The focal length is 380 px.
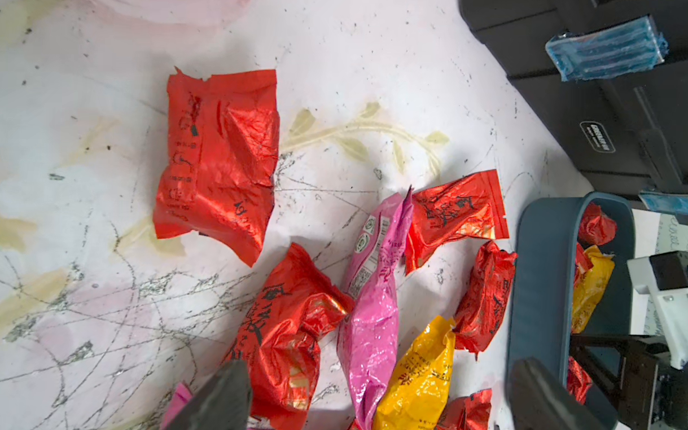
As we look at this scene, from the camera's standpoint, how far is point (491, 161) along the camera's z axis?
36.2cm

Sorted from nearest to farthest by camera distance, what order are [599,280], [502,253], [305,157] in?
[305,157], [502,253], [599,280]

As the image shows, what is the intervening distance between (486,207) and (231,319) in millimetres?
202

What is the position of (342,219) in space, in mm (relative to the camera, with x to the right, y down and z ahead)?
(0, 2, 271)

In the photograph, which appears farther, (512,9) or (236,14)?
(512,9)

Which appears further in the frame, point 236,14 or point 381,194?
point 381,194

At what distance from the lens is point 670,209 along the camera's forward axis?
416mm

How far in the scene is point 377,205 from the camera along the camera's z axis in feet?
0.94

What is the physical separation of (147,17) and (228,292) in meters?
0.14

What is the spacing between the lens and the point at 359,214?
0.916ft

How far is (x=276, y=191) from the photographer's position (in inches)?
9.52

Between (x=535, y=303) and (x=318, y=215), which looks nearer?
(x=318, y=215)

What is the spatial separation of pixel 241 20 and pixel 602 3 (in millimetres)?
235

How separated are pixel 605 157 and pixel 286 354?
1.303ft

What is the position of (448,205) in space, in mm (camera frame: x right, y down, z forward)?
(87, -8, 308)

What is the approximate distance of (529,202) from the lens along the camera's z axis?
409mm

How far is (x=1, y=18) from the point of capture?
16.5cm

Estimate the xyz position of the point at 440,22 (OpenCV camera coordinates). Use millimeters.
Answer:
(83, -155, 305)

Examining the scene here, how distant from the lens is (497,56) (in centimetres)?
34.2

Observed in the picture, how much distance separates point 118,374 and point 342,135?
17.4cm

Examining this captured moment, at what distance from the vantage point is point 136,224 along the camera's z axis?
0.20m

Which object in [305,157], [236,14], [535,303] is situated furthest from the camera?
[535,303]

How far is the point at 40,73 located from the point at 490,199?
289mm
